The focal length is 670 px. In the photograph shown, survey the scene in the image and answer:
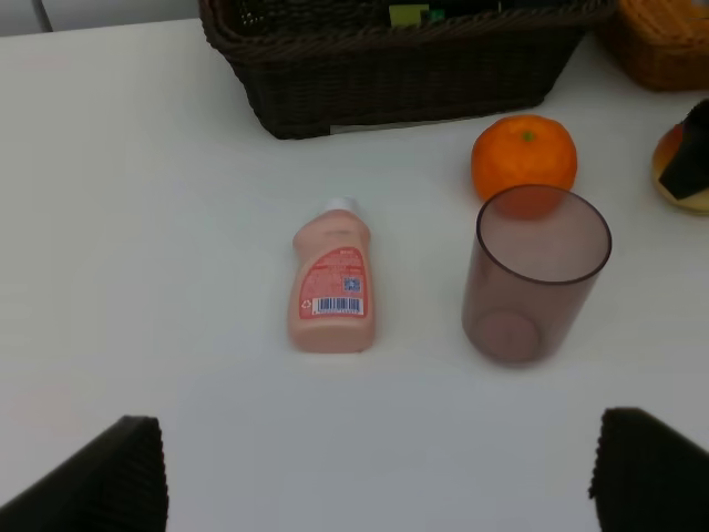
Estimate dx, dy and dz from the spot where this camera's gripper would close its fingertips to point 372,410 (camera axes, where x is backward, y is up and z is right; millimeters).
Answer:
(-271, -52, 4)

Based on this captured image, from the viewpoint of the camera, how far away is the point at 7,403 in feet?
1.289

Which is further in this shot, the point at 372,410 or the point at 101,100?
the point at 101,100

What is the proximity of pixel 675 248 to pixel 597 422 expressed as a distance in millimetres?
154

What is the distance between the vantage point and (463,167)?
0.519m

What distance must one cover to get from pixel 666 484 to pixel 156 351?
0.361 metres

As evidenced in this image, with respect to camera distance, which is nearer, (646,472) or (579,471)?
(646,472)

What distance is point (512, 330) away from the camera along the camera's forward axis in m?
0.376

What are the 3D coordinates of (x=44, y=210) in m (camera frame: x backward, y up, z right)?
(-0.482, 0.043, -0.224)

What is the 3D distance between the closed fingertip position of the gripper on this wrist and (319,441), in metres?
0.269

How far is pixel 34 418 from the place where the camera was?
38.7 cm

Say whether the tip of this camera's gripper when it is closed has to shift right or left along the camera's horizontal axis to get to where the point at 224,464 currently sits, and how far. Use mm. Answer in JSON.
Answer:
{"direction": "left", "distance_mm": 79}

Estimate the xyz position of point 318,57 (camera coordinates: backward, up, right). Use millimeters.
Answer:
(-461, 146, -29)

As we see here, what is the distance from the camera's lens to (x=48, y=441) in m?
0.379

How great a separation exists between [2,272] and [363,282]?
241 millimetres

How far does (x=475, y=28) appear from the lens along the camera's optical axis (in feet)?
1.522

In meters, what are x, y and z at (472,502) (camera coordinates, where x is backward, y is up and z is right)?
(-0.364, -0.125, 0.060)

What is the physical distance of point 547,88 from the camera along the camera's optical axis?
0.542m

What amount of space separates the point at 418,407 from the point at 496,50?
0.877 feet

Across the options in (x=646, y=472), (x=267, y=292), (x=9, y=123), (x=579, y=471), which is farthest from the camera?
(x=9, y=123)

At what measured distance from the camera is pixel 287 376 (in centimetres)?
40.7

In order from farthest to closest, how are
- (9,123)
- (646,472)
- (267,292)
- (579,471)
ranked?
(9,123)
(267,292)
(579,471)
(646,472)

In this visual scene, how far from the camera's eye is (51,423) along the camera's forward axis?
386 mm

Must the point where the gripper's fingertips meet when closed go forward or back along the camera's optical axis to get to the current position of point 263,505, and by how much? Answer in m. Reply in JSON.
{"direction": "forward", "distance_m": 0.237}

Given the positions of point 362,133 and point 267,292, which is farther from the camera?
point 362,133

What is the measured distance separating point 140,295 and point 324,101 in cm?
19.3

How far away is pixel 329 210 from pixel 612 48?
12.59 inches
